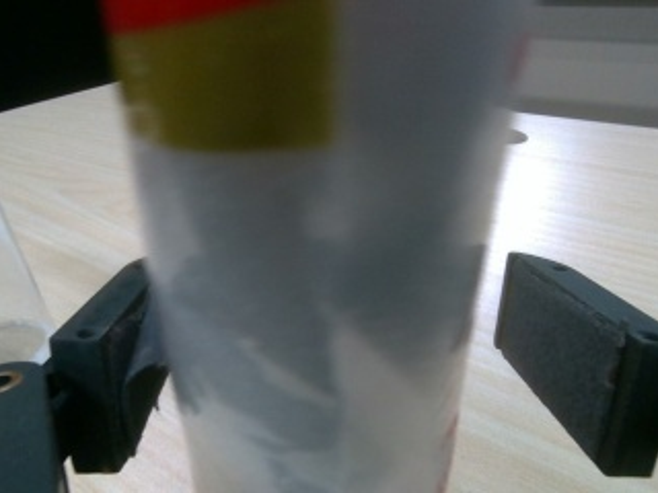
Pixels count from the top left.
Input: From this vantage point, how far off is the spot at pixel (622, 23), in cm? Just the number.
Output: 103.6
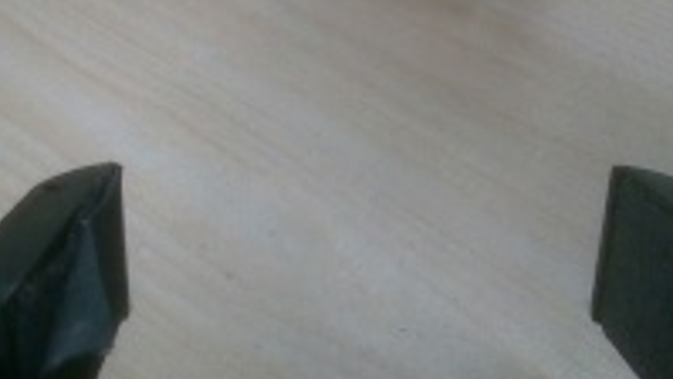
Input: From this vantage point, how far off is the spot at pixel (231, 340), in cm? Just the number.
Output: 13.6
